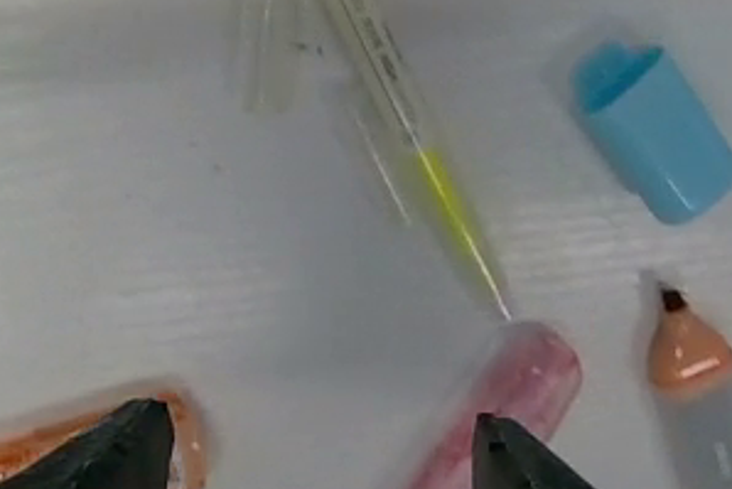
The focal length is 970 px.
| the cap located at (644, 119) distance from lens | 22.1 cm |
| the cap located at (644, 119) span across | 2.4 cm |
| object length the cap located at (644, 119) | 4.6 cm |
